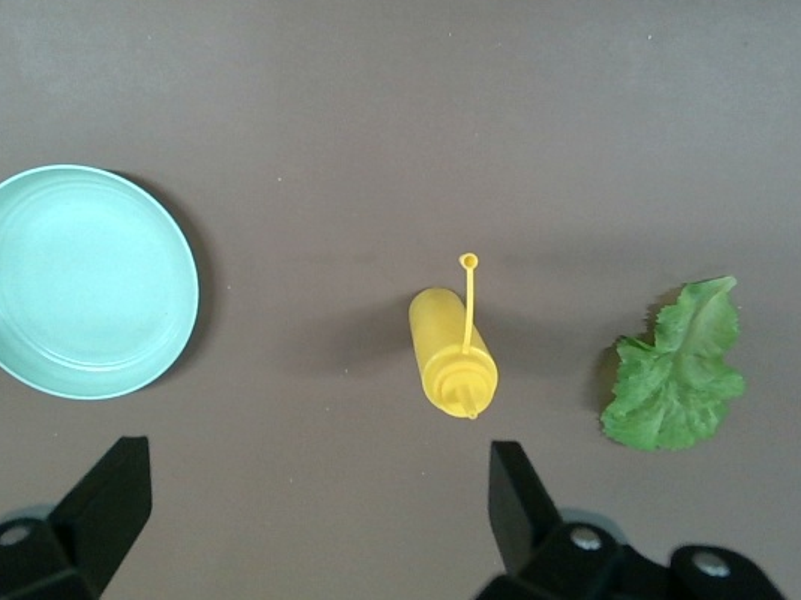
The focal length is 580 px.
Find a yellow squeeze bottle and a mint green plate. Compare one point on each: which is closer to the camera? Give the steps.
Yellow squeeze bottle: pixel (457, 367), depth ≈ 35.4 cm
Mint green plate: pixel (78, 285), depth ≈ 49.2 cm
Depths: 35.4 < 49.2
Answer: yellow squeeze bottle
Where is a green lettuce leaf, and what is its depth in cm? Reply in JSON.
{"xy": [674, 389], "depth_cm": 50.6}
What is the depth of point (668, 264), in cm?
49.4
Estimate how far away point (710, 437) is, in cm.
52.6
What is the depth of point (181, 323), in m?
0.485
